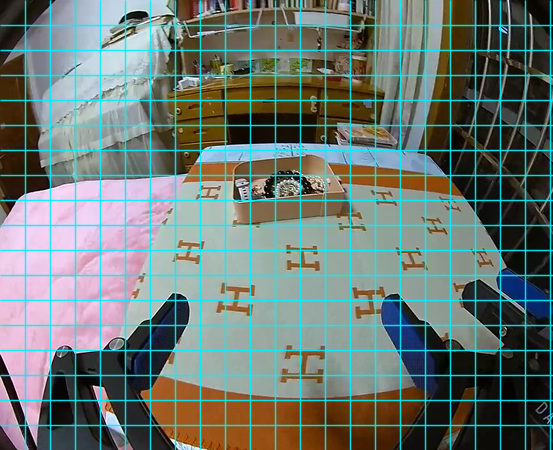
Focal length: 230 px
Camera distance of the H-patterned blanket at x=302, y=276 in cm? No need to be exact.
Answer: 30
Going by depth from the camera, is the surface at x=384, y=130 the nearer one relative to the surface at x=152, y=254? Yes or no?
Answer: No.
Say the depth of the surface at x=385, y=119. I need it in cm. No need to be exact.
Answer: 104
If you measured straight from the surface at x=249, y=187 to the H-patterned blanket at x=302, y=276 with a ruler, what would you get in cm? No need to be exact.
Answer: 22
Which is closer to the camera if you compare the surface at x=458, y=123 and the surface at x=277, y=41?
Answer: surface at x=458, y=123
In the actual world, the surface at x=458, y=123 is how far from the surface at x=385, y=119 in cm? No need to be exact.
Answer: 42
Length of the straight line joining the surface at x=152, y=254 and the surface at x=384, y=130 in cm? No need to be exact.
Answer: 107
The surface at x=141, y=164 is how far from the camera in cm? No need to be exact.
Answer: 124
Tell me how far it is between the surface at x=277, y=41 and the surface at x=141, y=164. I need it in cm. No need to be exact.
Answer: 123
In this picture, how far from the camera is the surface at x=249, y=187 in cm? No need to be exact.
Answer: 45
